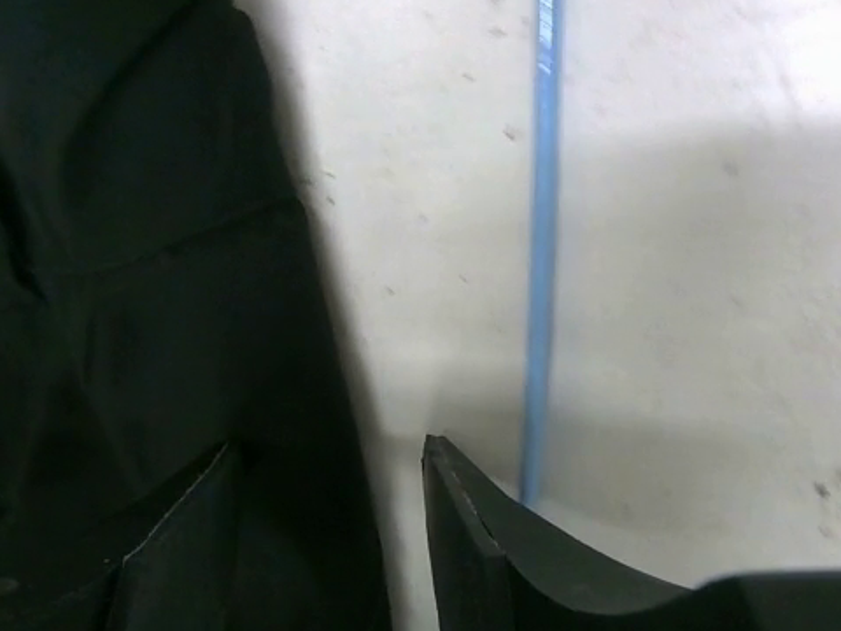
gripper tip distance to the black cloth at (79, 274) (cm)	6.9
